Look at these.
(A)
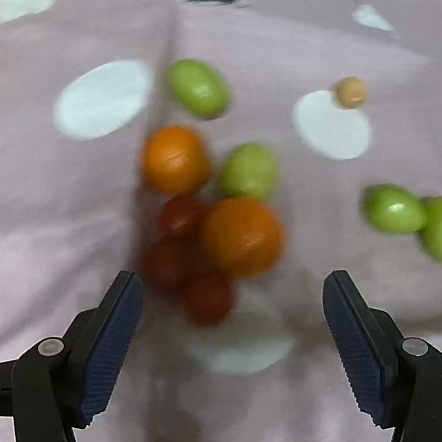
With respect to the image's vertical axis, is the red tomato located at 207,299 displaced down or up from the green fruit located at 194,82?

Down

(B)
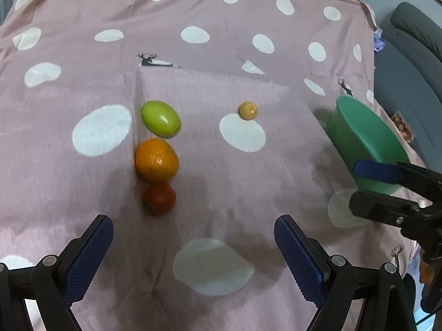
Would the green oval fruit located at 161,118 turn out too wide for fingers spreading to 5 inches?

No

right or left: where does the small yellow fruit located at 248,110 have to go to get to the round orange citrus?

Left

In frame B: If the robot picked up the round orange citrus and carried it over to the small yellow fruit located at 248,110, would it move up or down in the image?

Up

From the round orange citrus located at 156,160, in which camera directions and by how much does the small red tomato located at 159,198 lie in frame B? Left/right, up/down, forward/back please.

0.1 inches right / 1.3 inches down / 0.2 inches back

